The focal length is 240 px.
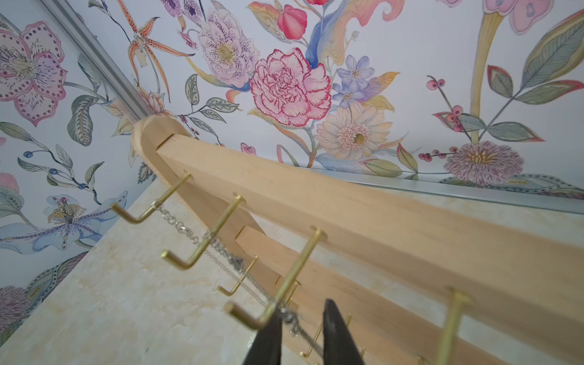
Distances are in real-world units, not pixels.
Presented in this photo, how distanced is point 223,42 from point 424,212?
415 mm

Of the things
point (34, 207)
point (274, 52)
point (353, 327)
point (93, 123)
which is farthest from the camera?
point (93, 123)

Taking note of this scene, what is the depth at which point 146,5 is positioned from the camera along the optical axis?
1.330 feet

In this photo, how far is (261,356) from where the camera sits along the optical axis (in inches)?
2.80

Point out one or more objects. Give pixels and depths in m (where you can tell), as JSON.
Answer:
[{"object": "necklace", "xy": [295, 321]}, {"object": "top bar", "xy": [374, 226], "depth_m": 0.074}]

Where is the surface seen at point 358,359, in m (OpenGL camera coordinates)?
(0.019, -0.046, -0.067)

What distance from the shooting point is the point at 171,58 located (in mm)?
470

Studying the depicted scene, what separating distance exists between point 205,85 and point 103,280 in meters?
0.402

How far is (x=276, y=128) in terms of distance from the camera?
18.64 inches

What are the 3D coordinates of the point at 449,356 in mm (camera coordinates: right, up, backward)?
(40, -41, -60)

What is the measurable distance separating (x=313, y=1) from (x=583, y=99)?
0.307 metres

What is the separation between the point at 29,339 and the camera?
0.443m

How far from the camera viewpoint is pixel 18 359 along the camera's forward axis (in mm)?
422

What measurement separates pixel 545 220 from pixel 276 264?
35.2 cm

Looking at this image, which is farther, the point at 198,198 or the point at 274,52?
the point at 274,52

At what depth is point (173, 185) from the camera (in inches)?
5.20

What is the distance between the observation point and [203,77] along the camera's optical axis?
1.527 ft
